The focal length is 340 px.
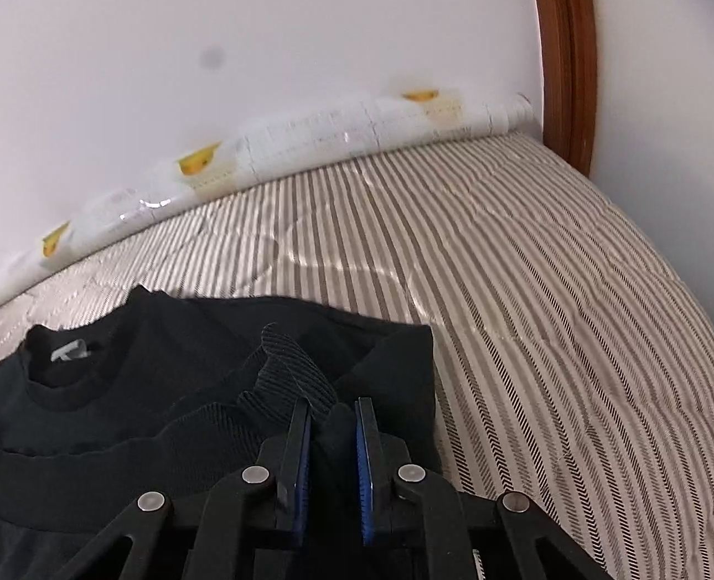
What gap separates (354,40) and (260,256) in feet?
0.876

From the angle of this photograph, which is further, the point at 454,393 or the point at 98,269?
the point at 98,269

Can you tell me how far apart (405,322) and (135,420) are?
15.0 centimetres

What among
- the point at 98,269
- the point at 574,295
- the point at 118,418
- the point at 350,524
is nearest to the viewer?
the point at 350,524

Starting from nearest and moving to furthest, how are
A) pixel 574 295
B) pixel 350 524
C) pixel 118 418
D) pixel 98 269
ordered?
pixel 350 524 → pixel 118 418 → pixel 574 295 → pixel 98 269

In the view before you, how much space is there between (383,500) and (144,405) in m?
0.134

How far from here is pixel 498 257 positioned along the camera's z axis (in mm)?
207

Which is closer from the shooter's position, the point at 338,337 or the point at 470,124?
the point at 338,337

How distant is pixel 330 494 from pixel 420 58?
1.367 ft

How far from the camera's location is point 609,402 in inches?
4.99

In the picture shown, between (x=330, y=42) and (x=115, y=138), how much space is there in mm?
265

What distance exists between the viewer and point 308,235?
25.6 cm

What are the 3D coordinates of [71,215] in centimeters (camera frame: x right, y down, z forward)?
(-37.3, -11.0, 33.0)

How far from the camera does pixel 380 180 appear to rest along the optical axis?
0.983 ft

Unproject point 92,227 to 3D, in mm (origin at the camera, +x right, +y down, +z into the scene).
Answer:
(-317, -84, 320)

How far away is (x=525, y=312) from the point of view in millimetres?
174

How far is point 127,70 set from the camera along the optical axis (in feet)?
0.837

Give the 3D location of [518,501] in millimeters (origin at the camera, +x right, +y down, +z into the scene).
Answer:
(38, 47, 61)

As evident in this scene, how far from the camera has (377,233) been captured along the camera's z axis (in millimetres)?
244

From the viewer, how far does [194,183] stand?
31.8cm

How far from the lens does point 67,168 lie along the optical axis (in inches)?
11.51

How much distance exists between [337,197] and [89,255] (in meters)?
0.316

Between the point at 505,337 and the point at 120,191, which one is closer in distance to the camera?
the point at 505,337
